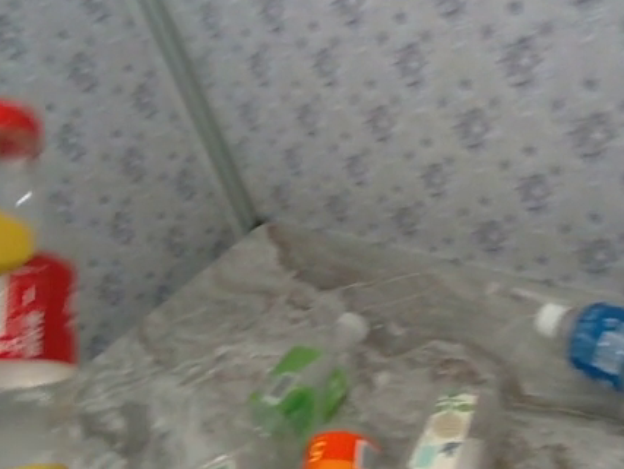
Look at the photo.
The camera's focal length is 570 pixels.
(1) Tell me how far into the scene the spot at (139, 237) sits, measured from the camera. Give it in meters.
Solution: 0.819 meters
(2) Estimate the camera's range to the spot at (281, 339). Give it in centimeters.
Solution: 64.1 centimeters
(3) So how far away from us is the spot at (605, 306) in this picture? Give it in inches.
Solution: 17.5 inches
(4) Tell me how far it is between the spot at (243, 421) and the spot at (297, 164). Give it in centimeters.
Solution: 36.5 centimeters
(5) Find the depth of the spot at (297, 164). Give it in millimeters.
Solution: 785 millimeters
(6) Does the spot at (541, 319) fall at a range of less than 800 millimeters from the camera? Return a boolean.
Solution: true
